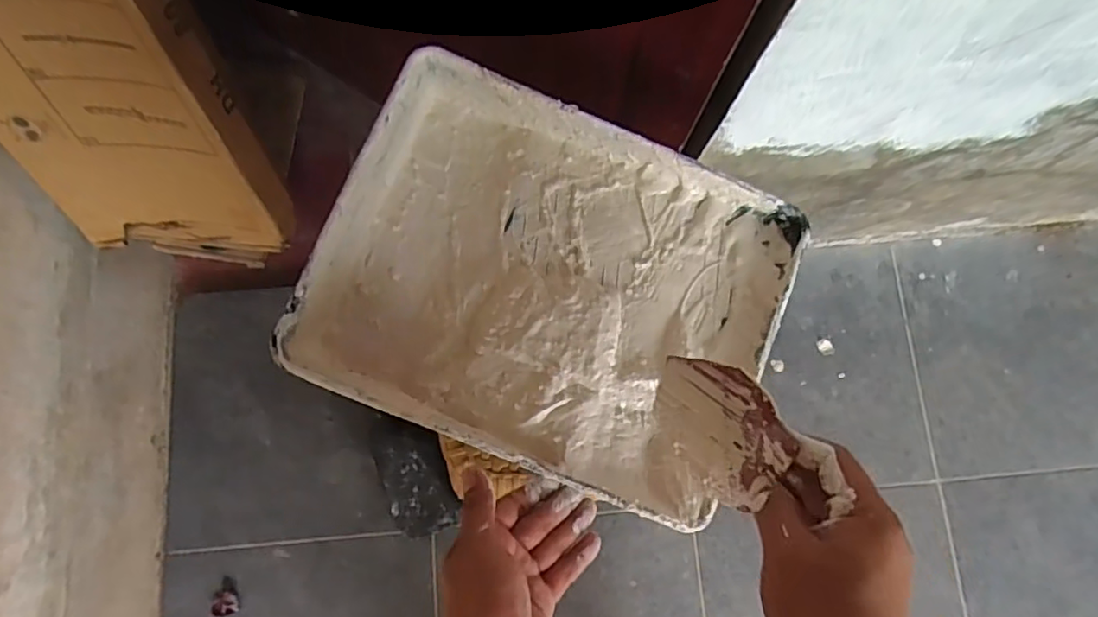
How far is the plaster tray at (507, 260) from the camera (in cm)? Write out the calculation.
Edges: (339, 194), (757, 379)
Real size ~ 37.5 cm
Apparent size = sqrt((757 - 339)**2 + (379 - 194)**2) = 457 px
Focal length ~ 610 px
Depth = focal length * real size / apparent size = 610 * 37.5 / 457 = 50.1 cm
